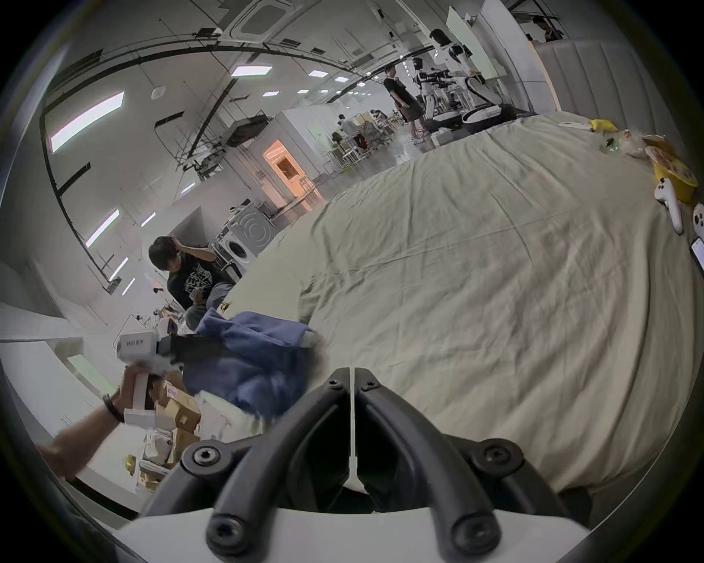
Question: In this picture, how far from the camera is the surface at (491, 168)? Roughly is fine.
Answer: 0.42 m

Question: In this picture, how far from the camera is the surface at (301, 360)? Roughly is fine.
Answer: 0.33 m

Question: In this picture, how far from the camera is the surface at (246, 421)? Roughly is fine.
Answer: 0.30 m

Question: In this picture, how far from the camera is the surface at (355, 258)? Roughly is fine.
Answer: 0.48 m

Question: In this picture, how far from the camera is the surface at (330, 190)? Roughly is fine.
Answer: 4.77 m

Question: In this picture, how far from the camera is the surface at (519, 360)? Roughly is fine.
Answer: 0.16 m

